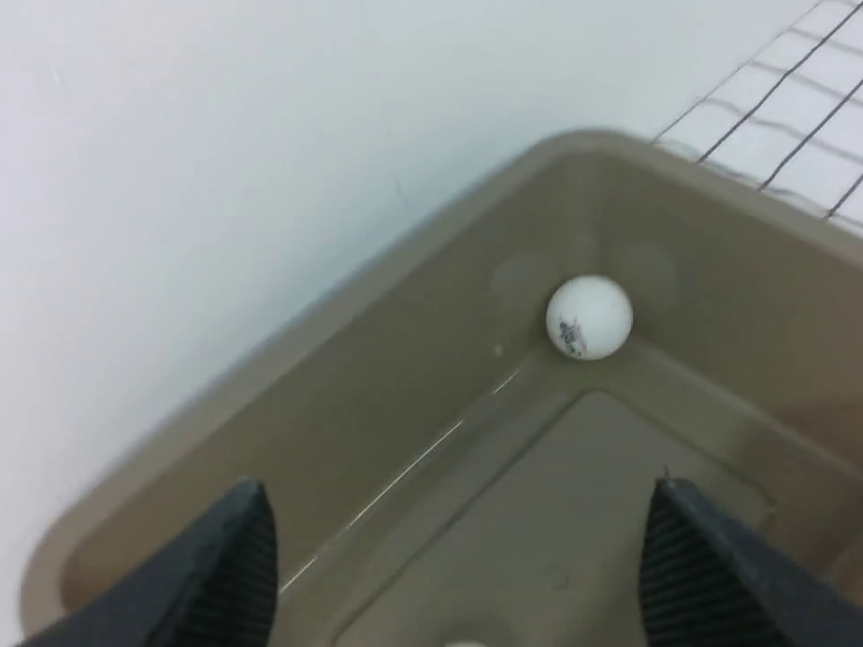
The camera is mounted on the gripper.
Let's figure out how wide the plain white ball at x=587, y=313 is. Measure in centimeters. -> 4.0 centimeters.
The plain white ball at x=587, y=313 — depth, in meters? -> 0.377 meters.
